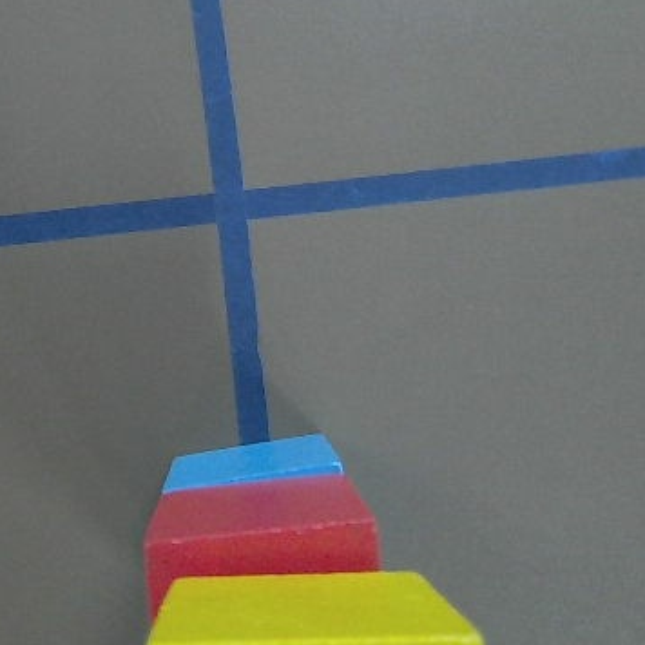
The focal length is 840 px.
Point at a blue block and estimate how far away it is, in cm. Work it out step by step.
Position in the image: (307, 455)
Endpoints: (170, 470), (336, 453)
Size in pixels = √((336 − 170)² + (470 − 453)²) = 167 px
Actual size ≈ 5.0 cm
Distance from the camera = focal length × actual size ÷ size in pixels = 840 × 5.0 ÷ 167 = 25.1 cm
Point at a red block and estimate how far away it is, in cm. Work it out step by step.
Position in the image: (294, 524)
Endpoints: (146, 558), (369, 511)
Size in pixels = √((369 − 146)² + (558 − 511)²) = 228 px
Actual size ≈ 5.0 cm
Distance from the camera = focal length × actual size ÷ size in pixels = 840 × 5.0 ÷ 228 = 18.4 cm
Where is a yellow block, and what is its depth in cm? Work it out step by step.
Position in the image: (372, 620)
Endpoints: (154, 623), (470, 623)
Size in pixels = 470 − 154 = 316 px
Actual size ≈ 5.3 cm
Distance from the camera = focal length × actual size ÷ size in pixels = 840 × 5.3 ÷ 316 = 14.1 cm
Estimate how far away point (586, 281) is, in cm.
27.6
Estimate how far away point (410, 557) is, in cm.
27.2
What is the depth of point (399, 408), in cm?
27.4
